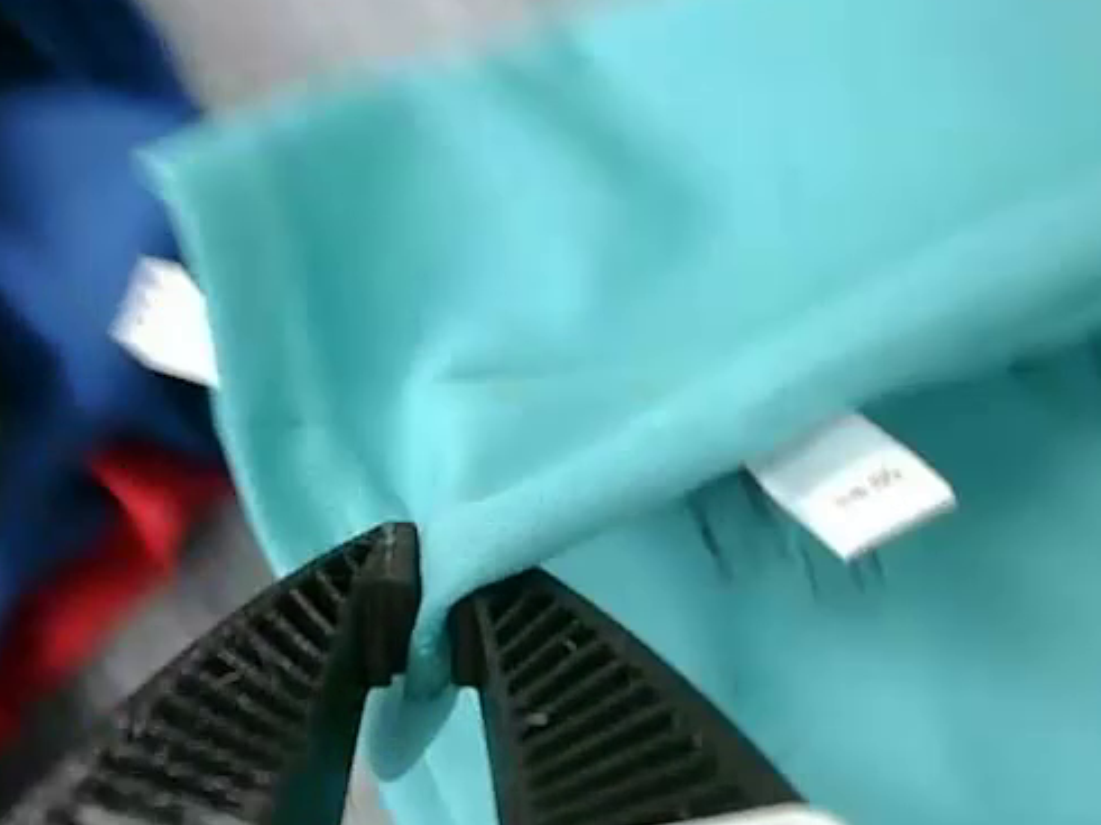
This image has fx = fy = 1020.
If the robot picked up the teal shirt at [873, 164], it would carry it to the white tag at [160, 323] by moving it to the left in the frame.
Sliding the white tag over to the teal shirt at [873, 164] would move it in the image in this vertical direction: up.
